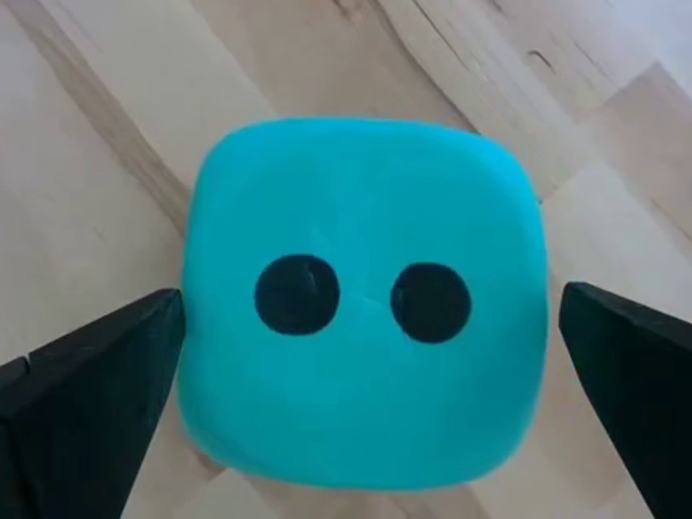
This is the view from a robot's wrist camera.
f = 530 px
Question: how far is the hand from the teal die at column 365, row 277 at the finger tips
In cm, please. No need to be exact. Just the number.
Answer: 1

